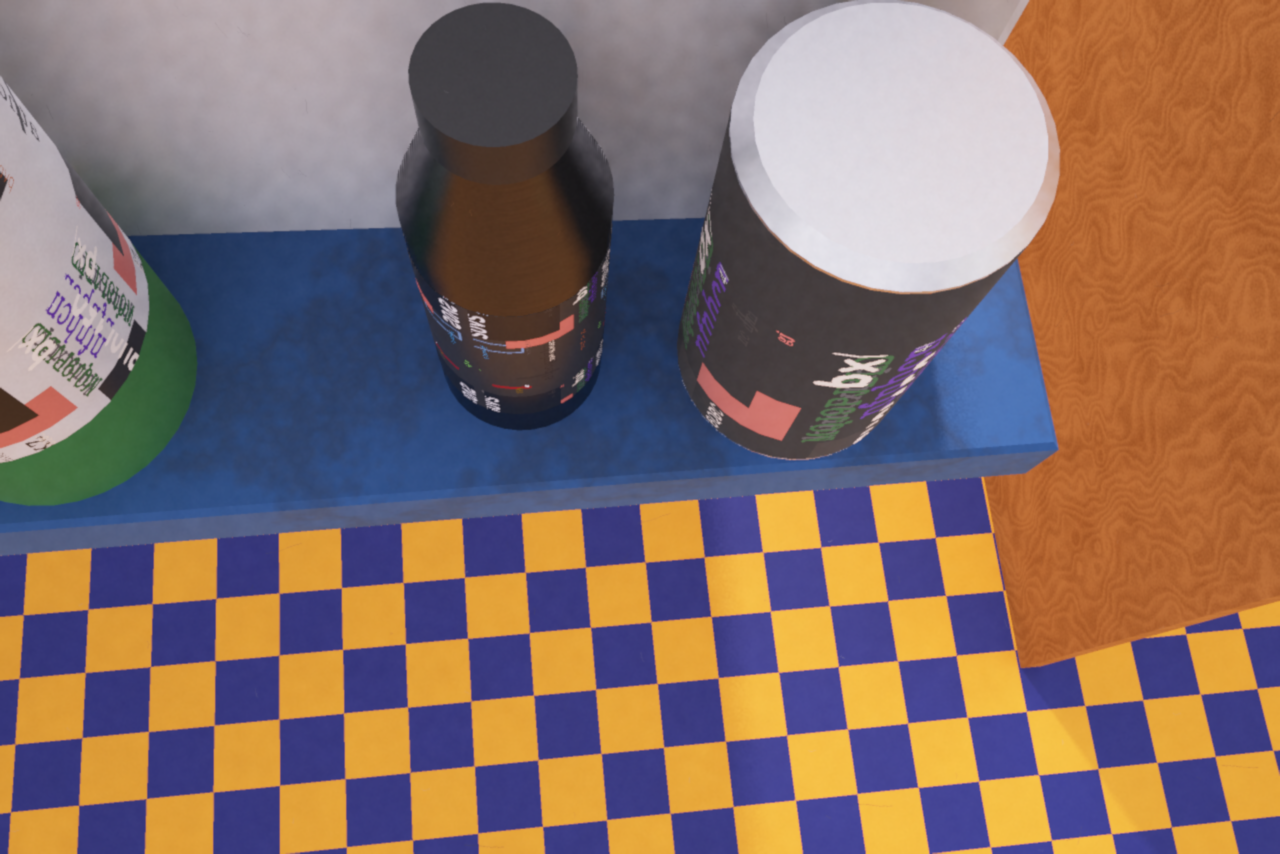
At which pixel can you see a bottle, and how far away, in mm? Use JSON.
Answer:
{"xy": [506, 215], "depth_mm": 221}

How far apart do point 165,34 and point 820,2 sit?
0.477 feet

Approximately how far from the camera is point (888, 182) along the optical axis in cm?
21.9

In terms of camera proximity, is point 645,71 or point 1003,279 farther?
point 1003,279

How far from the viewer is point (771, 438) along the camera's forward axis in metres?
0.310

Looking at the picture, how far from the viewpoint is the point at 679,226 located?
350 mm

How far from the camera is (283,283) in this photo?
33.6cm

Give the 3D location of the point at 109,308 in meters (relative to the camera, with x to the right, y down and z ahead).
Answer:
(-0.123, -0.027, 0.265)

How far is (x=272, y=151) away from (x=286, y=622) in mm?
821

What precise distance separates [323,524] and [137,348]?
0.256 feet

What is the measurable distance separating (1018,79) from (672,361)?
0.136m

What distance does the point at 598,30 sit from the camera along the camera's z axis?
0.262 metres

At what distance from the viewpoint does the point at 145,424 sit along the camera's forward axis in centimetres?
30.3

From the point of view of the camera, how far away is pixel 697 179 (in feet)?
1.079

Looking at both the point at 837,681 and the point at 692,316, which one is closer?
the point at 692,316

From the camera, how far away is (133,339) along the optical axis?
0.920 ft

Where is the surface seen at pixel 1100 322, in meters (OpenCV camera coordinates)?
(0.352, -0.080, 0.876)

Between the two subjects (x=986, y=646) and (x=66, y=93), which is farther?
(x=986, y=646)
